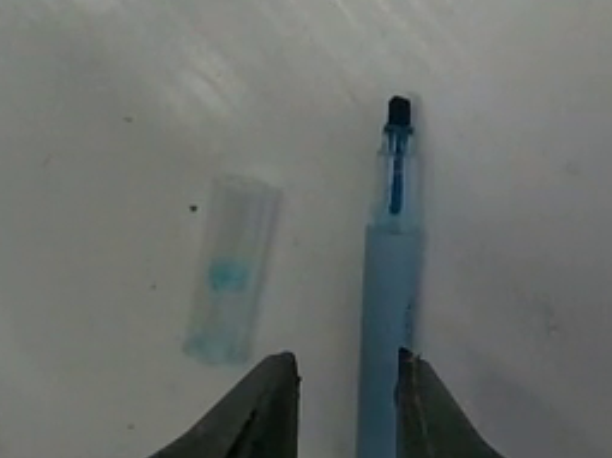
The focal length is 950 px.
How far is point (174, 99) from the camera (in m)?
0.191
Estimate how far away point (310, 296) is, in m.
0.198
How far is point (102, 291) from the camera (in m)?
0.205
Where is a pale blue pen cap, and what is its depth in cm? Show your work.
Position in the image: (243, 205)
Edge pixels: (214, 362), (248, 178)
Apparent size = √((248 − 214)² + (362 − 178)²) = 187 px
Real size ≈ 4.2 cm
Distance = focal length × real size / apparent size = 950 × 4.2 / 187 = 21.3 cm
